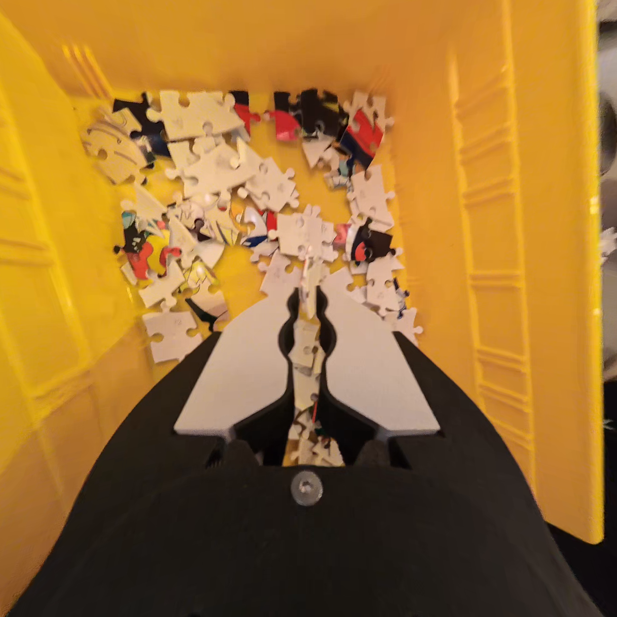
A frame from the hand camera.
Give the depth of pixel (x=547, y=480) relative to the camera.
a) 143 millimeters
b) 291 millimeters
a
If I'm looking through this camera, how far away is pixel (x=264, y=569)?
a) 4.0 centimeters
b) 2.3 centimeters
a
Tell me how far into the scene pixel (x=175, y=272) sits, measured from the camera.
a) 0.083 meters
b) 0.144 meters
b
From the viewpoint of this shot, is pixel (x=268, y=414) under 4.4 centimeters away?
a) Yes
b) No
b
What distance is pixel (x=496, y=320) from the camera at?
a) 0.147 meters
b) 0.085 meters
a
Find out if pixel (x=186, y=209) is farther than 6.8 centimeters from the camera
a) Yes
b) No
a
